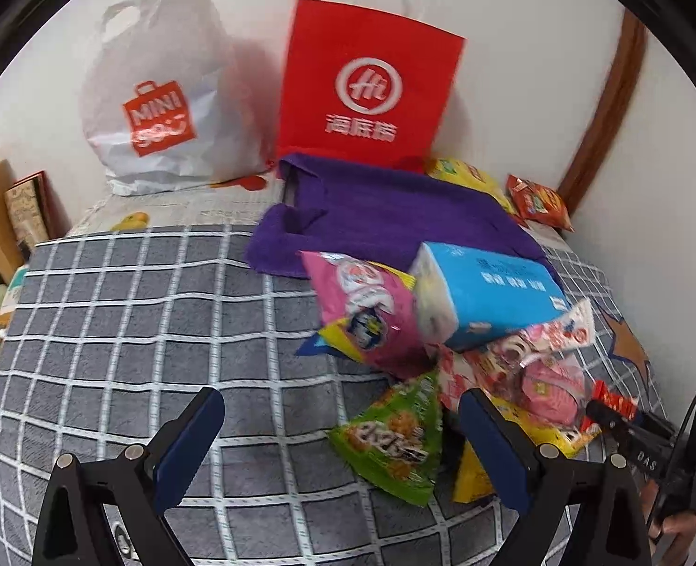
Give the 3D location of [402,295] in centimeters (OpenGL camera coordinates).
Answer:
(3.3, -0.8, -17.3)

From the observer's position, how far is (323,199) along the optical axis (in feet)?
1.159

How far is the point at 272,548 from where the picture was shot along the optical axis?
100 mm

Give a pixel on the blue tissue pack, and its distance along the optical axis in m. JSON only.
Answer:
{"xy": [482, 292], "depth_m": 0.200}

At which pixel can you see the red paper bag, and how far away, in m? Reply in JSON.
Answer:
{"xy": [366, 81], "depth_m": 0.317}

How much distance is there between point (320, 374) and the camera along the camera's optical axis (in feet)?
0.626

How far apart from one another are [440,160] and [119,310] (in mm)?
506

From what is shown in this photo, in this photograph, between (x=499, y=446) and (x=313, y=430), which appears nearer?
(x=499, y=446)

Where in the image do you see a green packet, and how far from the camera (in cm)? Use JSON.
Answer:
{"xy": [394, 443], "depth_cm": 13.9}

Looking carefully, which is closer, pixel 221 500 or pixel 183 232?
pixel 221 500

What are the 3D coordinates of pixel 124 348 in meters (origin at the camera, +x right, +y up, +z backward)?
(-0.169, -0.045, -0.166)

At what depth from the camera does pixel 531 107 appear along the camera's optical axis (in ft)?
1.427

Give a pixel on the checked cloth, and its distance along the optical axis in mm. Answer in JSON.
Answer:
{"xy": [113, 311], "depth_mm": 183}

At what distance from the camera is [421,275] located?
0.778ft

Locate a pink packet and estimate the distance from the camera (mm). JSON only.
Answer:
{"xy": [371, 321], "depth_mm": 167}

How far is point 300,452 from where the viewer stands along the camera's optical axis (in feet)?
0.486

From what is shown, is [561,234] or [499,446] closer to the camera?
[499,446]

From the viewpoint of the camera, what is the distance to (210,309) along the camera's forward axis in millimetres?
208

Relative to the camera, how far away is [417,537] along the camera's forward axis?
0.115 m

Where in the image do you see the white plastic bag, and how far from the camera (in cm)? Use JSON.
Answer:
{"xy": [159, 109], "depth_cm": 24.7}

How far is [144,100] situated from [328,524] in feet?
1.446

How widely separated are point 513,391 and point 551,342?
0.052m

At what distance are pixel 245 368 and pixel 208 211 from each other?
21.2 centimetres
